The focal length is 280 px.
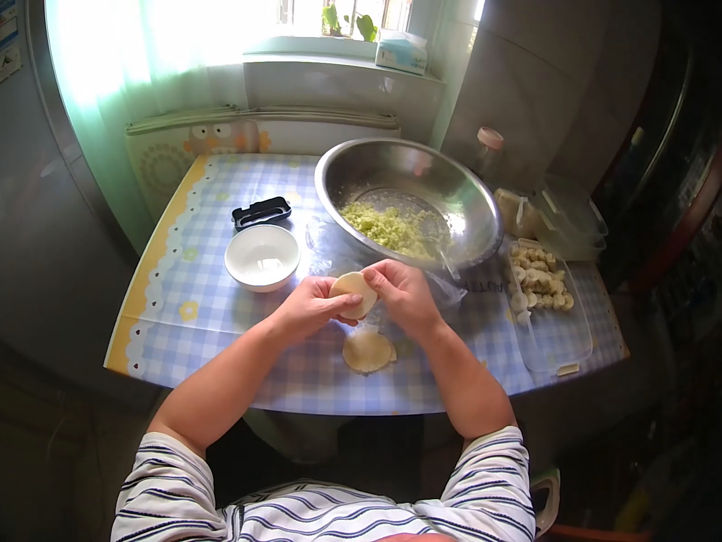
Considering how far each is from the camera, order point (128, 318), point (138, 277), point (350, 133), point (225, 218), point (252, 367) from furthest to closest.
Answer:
1. point (350, 133)
2. point (225, 218)
3. point (138, 277)
4. point (128, 318)
5. point (252, 367)

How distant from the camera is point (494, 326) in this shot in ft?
1.496

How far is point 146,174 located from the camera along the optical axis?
0.606 metres

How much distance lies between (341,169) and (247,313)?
13.85 inches

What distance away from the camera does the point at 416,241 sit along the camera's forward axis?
1.607 ft

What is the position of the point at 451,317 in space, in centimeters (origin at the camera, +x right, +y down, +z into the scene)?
(15.5, 7.8, 44.9)

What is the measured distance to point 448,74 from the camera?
0.554m

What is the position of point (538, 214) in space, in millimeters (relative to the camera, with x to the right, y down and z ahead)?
(441, -132, 569)

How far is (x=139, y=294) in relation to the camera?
0.357 meters

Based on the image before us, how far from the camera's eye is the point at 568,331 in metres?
0.476

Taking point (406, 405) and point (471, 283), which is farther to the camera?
point (471, 283)

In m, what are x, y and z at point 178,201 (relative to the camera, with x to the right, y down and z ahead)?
(-0.388, -0.149, 0.487)

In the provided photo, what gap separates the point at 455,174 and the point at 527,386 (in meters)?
0.435

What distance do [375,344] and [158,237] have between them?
0.445 m

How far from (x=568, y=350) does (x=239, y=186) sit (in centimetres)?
80.4

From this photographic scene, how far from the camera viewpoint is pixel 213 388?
261 millimetres

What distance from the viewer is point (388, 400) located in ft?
1.164

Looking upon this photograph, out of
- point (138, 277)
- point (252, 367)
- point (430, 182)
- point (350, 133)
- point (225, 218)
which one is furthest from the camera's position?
point (350, 133)

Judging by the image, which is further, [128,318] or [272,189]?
[272,189]

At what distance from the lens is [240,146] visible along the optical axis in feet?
2.034

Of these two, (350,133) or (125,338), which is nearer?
(125,338)

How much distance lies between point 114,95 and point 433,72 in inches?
36.90

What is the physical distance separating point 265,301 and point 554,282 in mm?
585
